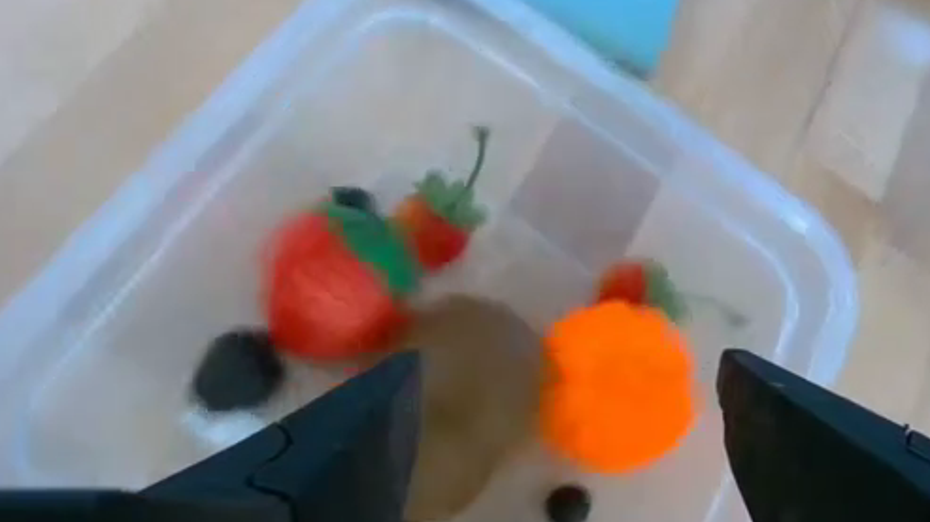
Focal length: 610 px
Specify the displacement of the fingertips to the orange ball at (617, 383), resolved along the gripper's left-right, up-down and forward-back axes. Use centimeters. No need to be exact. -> 2 right, then 4 down, then 7 forward
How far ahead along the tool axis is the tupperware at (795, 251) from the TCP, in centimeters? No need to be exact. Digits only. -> 16
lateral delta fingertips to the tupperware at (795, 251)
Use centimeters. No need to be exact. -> 11 right
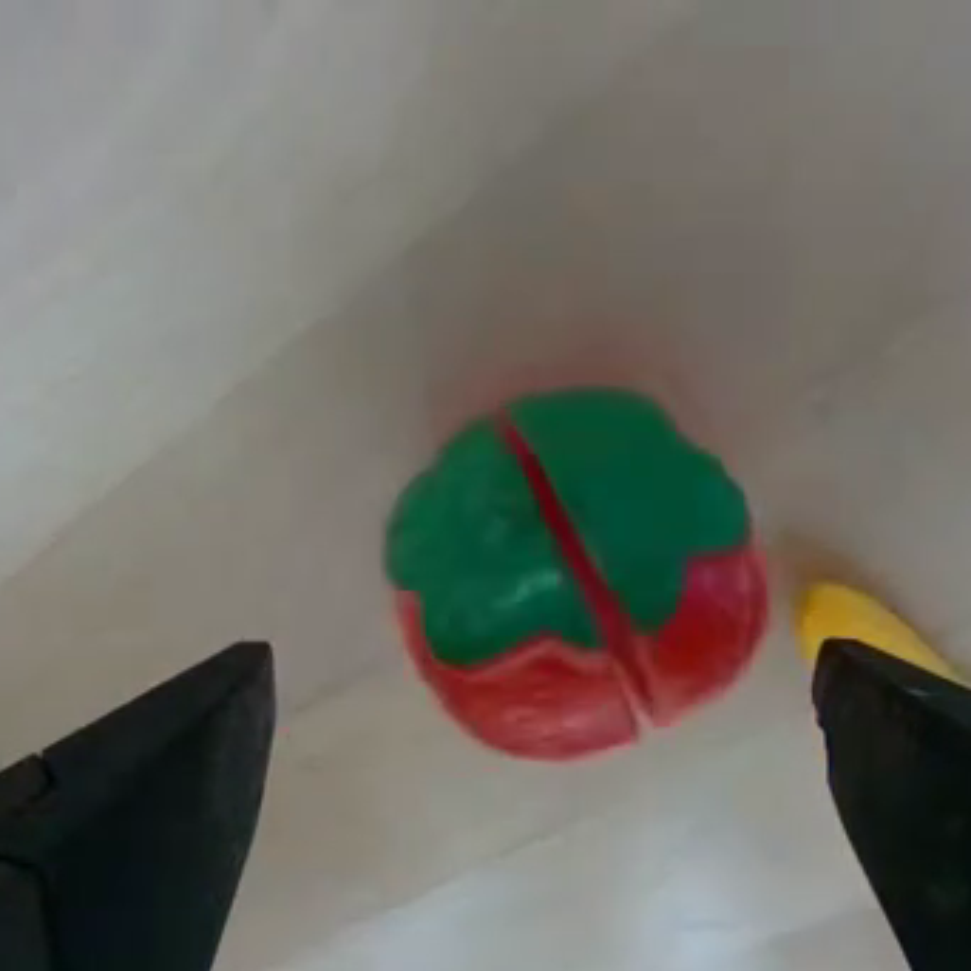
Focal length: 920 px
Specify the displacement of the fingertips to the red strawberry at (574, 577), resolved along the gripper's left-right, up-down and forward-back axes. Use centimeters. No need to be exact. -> 1 right, then 1 up, then 0 forward
